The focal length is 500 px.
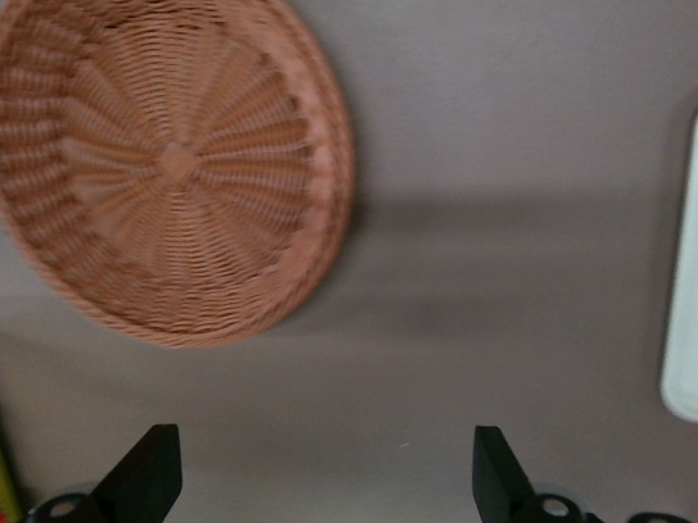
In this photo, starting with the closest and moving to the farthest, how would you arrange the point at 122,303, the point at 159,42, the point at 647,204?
the point at 647,204, the point at 159,42, the point at 122,303

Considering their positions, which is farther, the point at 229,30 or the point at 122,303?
the point at 122,303

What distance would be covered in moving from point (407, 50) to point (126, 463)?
33.0cm

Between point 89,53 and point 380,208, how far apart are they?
258 millimetres

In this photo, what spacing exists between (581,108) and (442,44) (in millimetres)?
111

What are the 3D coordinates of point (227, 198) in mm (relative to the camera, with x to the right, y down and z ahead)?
(-99, -52, 414)

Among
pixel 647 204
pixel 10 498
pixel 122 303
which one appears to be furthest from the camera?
pixel 10 498

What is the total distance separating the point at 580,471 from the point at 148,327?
401mm

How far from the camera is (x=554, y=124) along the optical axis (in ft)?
1.178

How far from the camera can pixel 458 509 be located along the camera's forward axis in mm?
476

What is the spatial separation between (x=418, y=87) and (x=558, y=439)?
1.064ft

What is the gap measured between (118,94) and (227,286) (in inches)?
6.97

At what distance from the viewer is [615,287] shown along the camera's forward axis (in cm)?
38.4

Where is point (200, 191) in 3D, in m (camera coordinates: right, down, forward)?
(-0.122, -0.058, 0.417)

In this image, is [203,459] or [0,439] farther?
[0,439]

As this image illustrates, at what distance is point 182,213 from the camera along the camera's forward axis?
427 millimetres

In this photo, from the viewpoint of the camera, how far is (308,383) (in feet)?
1.529

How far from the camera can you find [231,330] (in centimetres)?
39.9

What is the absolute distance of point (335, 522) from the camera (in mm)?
510

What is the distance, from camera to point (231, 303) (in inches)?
16.52

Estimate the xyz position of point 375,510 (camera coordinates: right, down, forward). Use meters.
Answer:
(0.027, 0.253, 0.496)

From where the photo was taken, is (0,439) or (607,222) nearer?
(607,222)

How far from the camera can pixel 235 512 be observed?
533 millimetres
